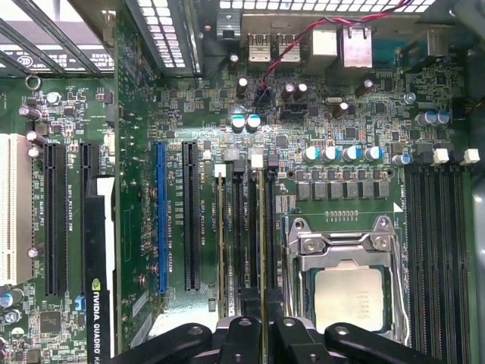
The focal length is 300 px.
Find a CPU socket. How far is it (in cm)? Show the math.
Pixel: (348, 291)
Endpoints: (284, 281), (402, 279)
Apparent size = √((402 − 284)² + (281 − 279)²) = 118 px
Actual size ≈ 7.5 cm
Distance = focal length × actual size ÷ apparent size = 300 × 7.5 ÷ 118 = 19.1 cm
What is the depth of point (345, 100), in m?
0.197
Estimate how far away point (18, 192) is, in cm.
16.9
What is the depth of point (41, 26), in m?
0.133
